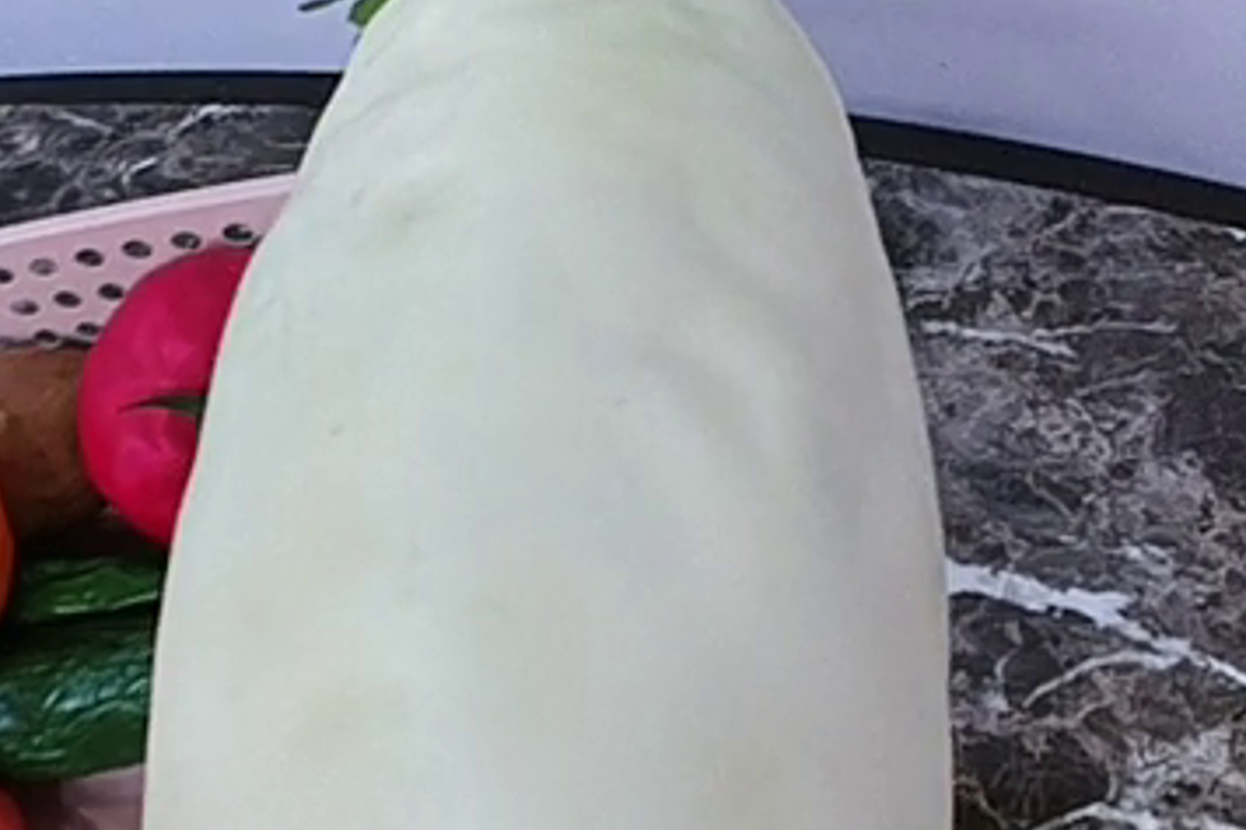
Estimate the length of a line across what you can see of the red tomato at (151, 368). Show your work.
Physical size ≈ 6.4 cm
Edge pixels: (114, 505), (183, 255)
Apparent size = √((183 − 114)² + (505 − 255)²) = 259 px
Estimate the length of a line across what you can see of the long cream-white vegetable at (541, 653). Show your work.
Physical size ≈ 5.5 cm
Edge pixels: (159, 653), (946, 653)
Apparent size = 946 − 159 = 787 px
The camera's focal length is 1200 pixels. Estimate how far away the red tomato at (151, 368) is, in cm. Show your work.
Depth = focal length × physical size / apparent size = 1200 × 6.4 / 259 = 29.7 cm
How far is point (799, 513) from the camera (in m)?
0.074
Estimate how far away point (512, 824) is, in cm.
6.4
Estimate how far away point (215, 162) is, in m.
0.415
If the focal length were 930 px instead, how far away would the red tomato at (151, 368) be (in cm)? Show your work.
Depth = focal length × physical size / apparent size = 930 × 6.4 / 259 = 23.0 cm
